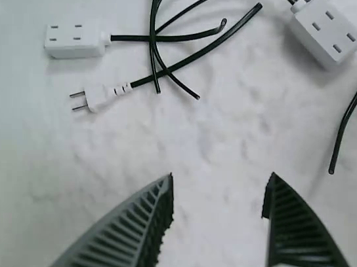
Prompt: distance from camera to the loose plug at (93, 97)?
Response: Around 0.251 m

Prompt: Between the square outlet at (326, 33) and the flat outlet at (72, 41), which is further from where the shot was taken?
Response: The flat outlet

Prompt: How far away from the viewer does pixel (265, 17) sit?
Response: Around 0.240 m

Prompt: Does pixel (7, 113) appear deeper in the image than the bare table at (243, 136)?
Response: Yes

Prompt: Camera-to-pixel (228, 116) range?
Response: Around 0.232 m

